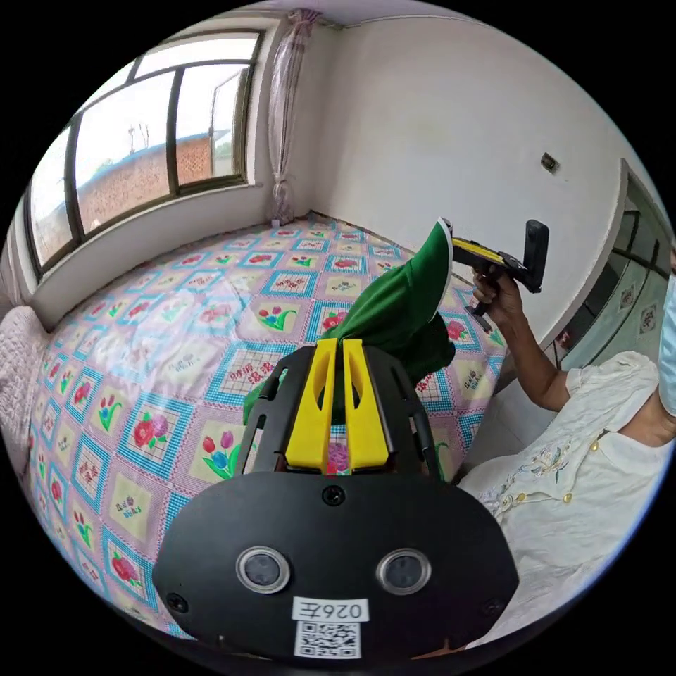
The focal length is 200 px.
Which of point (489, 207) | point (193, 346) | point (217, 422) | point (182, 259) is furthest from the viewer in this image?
point (182, 259)

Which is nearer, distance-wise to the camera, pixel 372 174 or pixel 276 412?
pixel 276 412

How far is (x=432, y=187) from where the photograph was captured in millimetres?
969

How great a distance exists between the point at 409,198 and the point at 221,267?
133.8 cm

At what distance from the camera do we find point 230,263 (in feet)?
3.48

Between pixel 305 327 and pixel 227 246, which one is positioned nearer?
pixel 305 327

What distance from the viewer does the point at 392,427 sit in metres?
0.07

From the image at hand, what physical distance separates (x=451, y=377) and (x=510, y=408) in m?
1.61

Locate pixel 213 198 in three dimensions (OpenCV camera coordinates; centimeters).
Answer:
(-101.2, -117.1, 113.4)

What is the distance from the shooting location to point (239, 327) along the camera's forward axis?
2.370 ft

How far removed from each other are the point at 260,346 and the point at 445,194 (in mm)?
1383

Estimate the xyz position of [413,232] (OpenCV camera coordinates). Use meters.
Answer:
(0.540, -0.819, 1.253)

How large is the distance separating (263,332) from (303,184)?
1.70 metres

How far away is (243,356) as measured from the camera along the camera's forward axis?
2.082 ft

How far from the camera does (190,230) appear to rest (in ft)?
3.88

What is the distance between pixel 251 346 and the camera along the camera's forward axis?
0.67 meters

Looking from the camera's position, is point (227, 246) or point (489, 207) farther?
point (227, 246)

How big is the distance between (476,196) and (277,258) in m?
1.30

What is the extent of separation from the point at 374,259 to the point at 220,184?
152.7 centimetres

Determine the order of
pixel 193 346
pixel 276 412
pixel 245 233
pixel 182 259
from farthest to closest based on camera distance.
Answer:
pixel 245 233 > pixel 182 259 > pixel 193 346 > pixel 276 412

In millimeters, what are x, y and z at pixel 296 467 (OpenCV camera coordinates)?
(-15, 44, 61)

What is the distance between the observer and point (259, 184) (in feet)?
4.29

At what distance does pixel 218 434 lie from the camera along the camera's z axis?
1.486 feet
